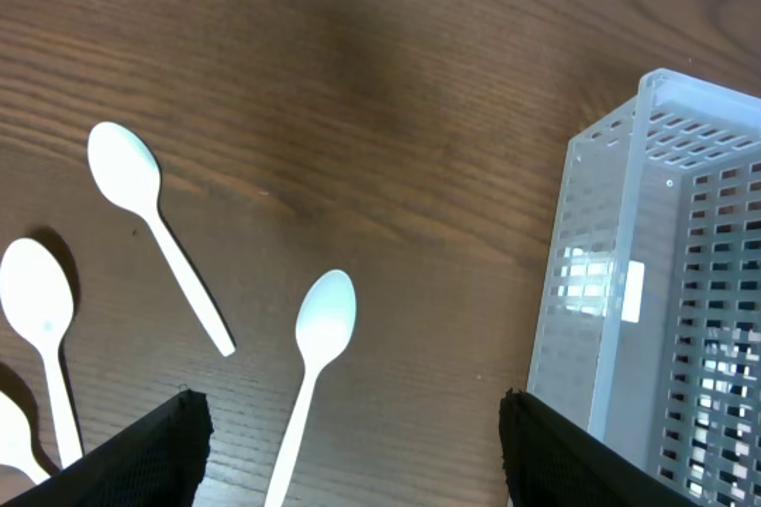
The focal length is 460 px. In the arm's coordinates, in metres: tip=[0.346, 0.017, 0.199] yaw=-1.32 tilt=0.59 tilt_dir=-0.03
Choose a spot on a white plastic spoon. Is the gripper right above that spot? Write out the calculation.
White plastic spoon: pixel (326, 318)
Where the gripper would land: (291, 338)
Gap right in the picture ≈ 0.023 m
Gap up in the picture ≈ 0.013 m
Picture right, in the arm's axes = (cos(yaw), sin(yaw)) = (cos(-1.32), sin(-1.32)) = (0.248, -0.969)
Picture up, in the arm's axes = (-sin(yaw), cos(yaw)) = (0.969, 0.248)
Move = gap right × picture right + gap up × picture up = 0.023 × (0.248, -0.969) + 0.013 × (0.969, 0.248) = (0.018, -0.019) m
New position = tip + move = (0.346, 0.017) + (0.018, -0.019) = (0.364, -0.002) m
Length of the move = √(0.018² + (-0.019)²) = 0.026 m
Lined up (within 0.02 m)? 0.026 ≥ 0.02, so no
